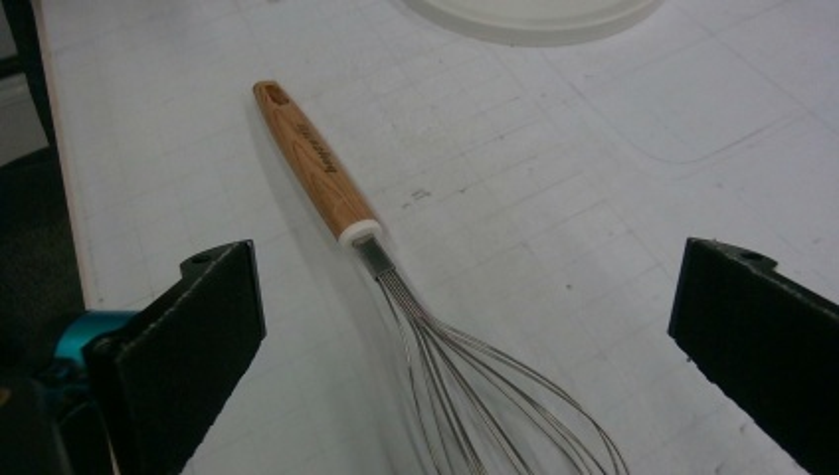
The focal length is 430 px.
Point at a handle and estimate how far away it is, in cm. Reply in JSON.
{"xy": [333, 192], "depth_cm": 19.2}
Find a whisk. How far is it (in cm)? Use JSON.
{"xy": [462, 371], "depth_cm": 17.3}
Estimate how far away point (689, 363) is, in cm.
17.0
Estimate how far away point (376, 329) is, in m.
0.182
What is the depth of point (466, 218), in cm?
20.6
